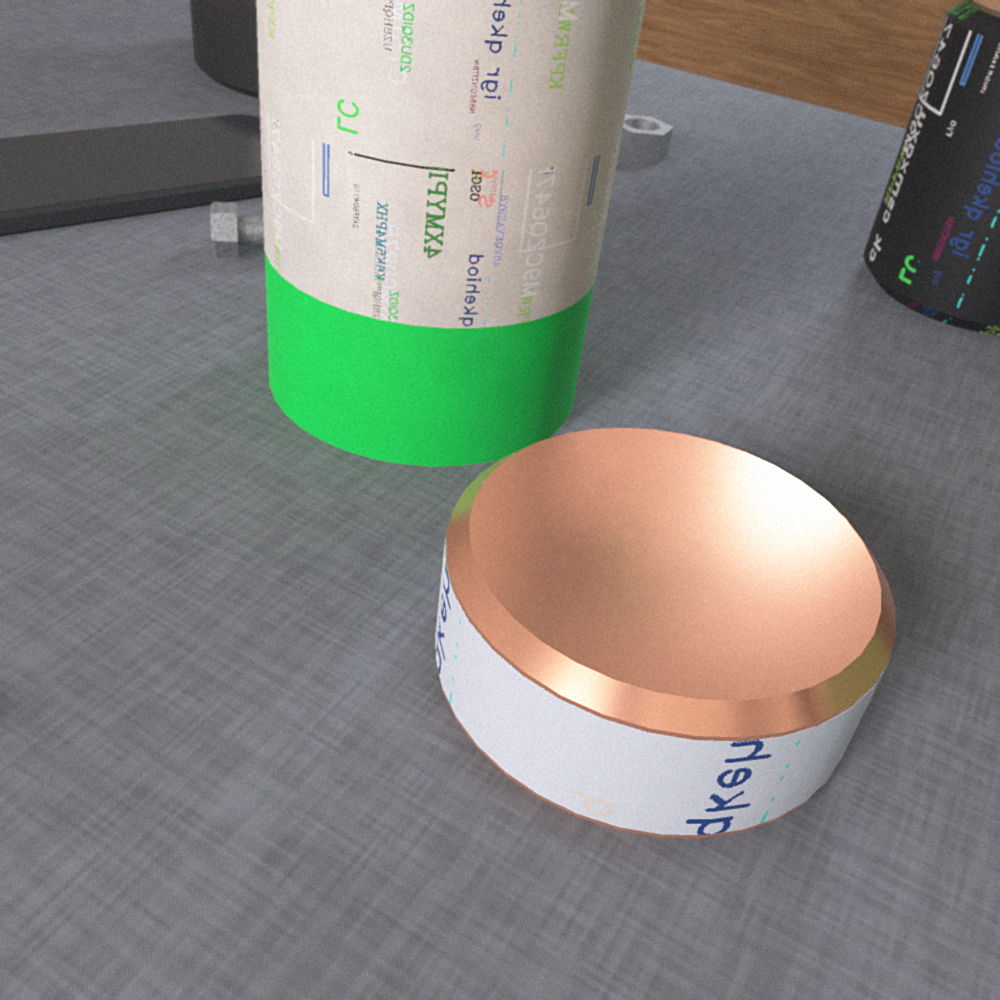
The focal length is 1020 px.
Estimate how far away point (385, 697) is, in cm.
19.8
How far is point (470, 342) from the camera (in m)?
0.240
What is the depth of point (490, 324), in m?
0.239
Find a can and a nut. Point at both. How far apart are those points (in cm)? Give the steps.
Can: pixel (658, 630), depth ≈ 17.1 cm
Nut: pixel (644, 140), depth ≈ 45.9 cm
Offset in the image plane ≈ 18.8 cm
Depth offset = 45.9 - 17.1 = 28.8 cm
Straight-line distance = √(offset in the image plane² + depth offset²) = √(18.8² + 28.8²) = 34.4 cm
